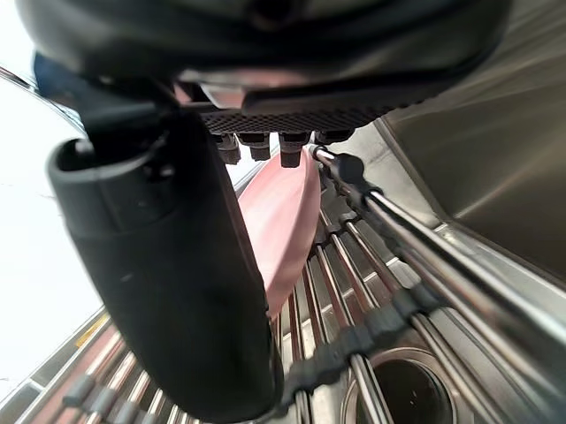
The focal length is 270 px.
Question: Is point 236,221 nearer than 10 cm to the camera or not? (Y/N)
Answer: Y

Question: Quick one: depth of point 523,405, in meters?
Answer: Around 0.070 m.

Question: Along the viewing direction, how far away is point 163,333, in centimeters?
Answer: It's about 5.8 cm away.

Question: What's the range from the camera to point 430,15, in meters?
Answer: Roughly 0.042 m.

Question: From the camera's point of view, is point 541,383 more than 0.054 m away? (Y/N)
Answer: Y

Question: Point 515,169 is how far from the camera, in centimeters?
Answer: Close to 22.0 cm.

